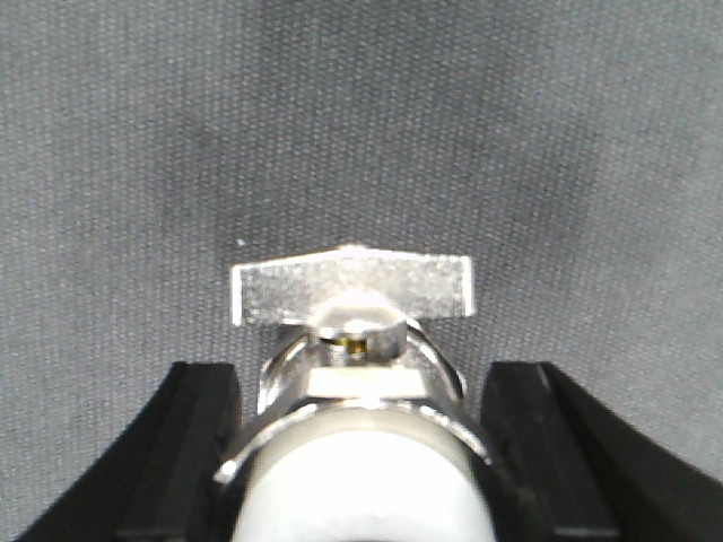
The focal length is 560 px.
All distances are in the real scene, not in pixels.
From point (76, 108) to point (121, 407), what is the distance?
88 millimetres

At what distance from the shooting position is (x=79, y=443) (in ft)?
0.568

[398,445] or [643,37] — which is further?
[643,37]

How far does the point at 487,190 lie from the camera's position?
0.517 ft

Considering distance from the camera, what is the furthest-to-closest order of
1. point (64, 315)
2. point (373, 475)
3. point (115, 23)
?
point (64, 315), point (115, 23), point (373, 475)

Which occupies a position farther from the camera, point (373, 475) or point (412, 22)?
point (412, 22)

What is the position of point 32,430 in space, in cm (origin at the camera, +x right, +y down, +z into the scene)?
(-10.0, 5.4, 17.2)

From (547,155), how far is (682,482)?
102 millimetres

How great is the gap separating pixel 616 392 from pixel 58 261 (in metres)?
0.171

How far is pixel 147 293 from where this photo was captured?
161 mm

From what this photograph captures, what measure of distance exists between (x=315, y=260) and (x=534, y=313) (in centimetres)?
8.4

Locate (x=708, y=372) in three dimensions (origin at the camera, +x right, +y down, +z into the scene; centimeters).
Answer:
(10.8, 3.7, 17.4)

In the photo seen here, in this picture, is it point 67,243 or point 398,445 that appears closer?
point 398,445

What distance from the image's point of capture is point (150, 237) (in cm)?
15.7

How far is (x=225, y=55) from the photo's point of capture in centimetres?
14.5

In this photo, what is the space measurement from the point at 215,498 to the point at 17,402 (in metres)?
0.119

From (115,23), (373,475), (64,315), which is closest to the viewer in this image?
(373,475)

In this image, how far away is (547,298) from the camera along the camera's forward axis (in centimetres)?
16.7

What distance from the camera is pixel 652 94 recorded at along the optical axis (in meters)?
0.152

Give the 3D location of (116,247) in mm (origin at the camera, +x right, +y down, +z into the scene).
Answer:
(-69, -1, 158)

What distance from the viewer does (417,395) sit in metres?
0.091

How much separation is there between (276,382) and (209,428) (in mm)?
46

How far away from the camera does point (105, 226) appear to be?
156 millimetres
